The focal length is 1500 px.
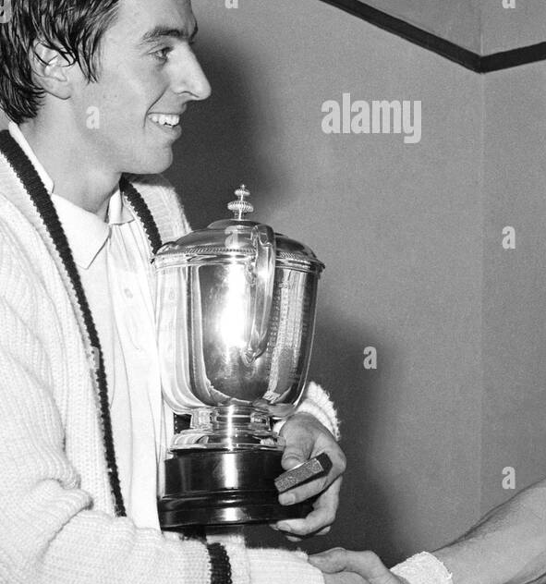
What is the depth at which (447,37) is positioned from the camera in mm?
4362

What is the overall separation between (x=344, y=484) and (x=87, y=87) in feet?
7.34

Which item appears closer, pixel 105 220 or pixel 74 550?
pixel 74 550

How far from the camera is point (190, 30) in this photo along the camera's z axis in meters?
2.22

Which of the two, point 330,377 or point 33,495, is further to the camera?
point 330,377

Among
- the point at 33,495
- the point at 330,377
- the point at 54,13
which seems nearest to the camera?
the point at 33,495

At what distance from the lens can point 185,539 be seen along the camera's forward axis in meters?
2.03

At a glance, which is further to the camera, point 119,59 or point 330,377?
point 330,377

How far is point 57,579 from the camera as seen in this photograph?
1.75m

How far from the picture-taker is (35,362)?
186cm

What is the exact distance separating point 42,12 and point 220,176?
1.86m

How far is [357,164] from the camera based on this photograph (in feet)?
13.8

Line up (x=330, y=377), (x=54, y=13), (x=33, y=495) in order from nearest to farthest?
1. (x=33, y=495)
2. (x=54, y=13)
3. (x=330, y=377)

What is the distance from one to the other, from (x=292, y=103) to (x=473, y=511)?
1302mm

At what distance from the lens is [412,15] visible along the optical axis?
4.31 metres

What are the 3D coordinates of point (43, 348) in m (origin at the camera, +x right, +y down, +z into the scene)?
(-0.28, 0.07, 1.89)

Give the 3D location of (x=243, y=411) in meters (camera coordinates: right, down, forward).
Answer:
(-0.04, 0.16, 2.07)

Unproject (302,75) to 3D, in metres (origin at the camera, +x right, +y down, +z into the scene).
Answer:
(0.08, -0.59, 4.10)

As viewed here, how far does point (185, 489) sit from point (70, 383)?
20 cm

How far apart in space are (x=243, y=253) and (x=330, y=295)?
84.0 inches

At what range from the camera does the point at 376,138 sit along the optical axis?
13.9 ft

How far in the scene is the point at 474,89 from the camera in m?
4.40

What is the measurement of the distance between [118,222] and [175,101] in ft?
0.63
